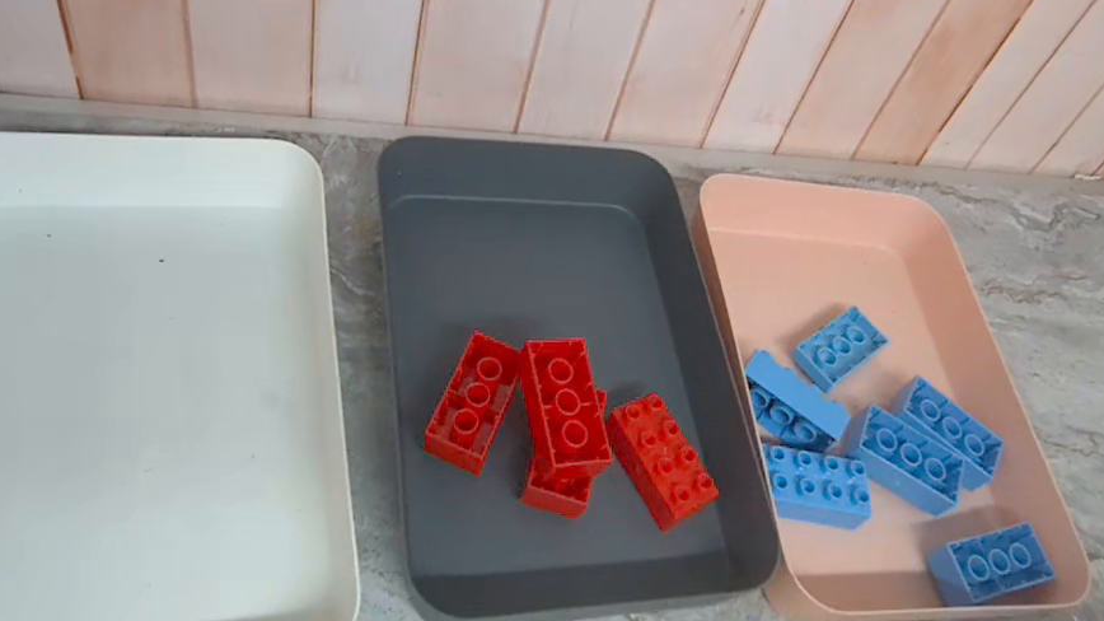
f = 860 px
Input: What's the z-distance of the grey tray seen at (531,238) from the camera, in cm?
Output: around 53.7 cm
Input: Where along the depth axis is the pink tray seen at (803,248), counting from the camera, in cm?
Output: around 59.5 cm
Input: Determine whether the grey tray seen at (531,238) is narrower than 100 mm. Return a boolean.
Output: false
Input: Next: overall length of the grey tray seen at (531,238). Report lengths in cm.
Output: around 26.5 cm
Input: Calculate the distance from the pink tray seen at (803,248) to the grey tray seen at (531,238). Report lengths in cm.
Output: around 19.6 cm
